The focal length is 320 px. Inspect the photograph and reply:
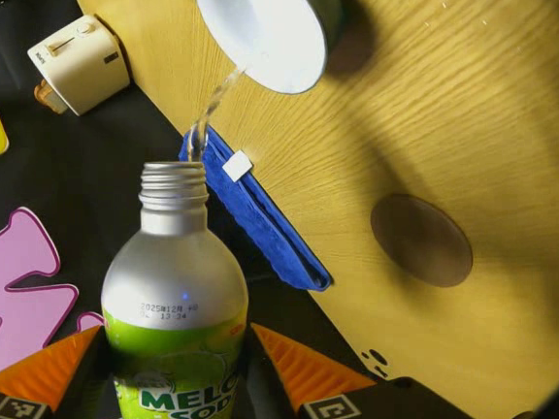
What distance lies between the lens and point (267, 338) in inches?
5.02

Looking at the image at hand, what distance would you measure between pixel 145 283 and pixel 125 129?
0.526 metres

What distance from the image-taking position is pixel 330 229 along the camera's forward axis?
37.5 centimetres

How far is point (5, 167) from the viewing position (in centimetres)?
38.9

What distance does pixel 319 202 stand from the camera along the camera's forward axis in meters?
0.351

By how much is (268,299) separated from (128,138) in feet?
1.402

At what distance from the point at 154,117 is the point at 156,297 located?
54.8 cm

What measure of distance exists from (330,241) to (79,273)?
38.9 centimetres

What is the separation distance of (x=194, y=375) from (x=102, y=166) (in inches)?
19.73

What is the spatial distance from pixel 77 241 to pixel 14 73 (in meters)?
0.438

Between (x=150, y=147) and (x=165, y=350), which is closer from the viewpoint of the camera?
(x=165, y=350)

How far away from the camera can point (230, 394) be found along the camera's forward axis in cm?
11.6

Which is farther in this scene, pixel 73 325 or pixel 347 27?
pixel 73 325

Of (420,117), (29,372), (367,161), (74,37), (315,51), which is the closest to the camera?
(29,372)

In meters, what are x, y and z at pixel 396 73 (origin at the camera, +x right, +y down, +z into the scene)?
(0.075, -0.084, 0.156)

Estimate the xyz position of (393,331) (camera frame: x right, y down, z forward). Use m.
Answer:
(0.189, 0.205, 0.421)

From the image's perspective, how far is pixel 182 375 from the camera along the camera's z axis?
0.310 feet

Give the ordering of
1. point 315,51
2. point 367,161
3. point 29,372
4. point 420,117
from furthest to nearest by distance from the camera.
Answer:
point 367,161 > point 420,117 > point 315,51 > point 29,372

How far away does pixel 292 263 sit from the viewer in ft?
1.664

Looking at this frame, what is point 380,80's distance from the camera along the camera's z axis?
168 mm

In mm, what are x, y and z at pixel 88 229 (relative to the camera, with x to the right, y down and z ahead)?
(-309, 42, 439)

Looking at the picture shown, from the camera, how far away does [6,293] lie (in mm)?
342

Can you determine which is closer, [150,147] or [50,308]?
[50,308]
